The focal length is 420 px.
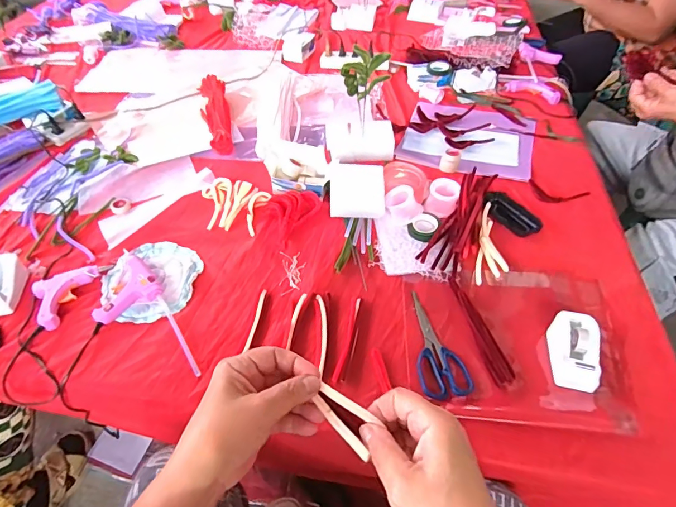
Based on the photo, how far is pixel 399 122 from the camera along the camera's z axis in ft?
3.415

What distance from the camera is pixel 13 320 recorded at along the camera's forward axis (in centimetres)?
64.2

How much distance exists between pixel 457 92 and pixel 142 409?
1051 mm

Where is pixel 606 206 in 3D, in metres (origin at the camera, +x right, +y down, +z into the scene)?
(0.503, -0.089, 0.842)

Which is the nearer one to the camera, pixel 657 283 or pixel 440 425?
pixel 440 425

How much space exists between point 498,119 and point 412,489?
3.168 feet

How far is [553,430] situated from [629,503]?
116 millimetres

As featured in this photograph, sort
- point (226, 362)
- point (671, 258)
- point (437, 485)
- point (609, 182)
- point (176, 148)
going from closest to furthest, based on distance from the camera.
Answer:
1. point (437, 485)
2. point (226, 362)
3. point (671, 258)
4. point (176, 148)
5. point (609, 182)

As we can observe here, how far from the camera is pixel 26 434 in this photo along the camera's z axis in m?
0.755

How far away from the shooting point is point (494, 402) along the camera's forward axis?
576 mm

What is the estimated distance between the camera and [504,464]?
530 millimetres

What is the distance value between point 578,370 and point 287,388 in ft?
1.495

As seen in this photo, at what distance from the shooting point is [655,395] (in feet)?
1.983

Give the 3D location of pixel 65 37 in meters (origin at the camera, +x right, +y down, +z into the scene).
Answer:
(-0.913, -0.720, 1.352)

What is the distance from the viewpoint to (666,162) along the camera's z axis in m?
0.908

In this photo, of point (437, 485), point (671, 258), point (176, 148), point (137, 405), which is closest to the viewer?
point (437, 485)

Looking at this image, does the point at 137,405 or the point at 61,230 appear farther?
the point at 61,230

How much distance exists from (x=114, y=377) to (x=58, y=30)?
54.16 inches

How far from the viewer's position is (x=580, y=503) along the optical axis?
1.804 ft

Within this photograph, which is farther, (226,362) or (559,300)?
(559,300)

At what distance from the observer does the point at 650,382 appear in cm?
61.5

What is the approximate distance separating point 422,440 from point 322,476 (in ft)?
1.393

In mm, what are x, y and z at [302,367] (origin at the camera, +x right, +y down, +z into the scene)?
(-31, 96, 357)
